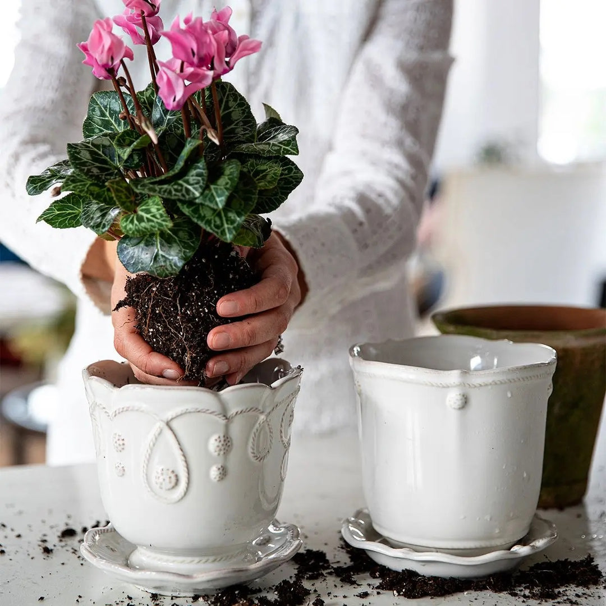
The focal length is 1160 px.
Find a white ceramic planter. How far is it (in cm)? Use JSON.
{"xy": [453, 439], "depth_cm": 70.3}
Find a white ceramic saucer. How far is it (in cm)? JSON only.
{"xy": [200, 582], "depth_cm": 68.2}
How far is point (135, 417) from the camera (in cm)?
67.9
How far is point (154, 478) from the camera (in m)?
0.680
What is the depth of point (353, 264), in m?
0.947
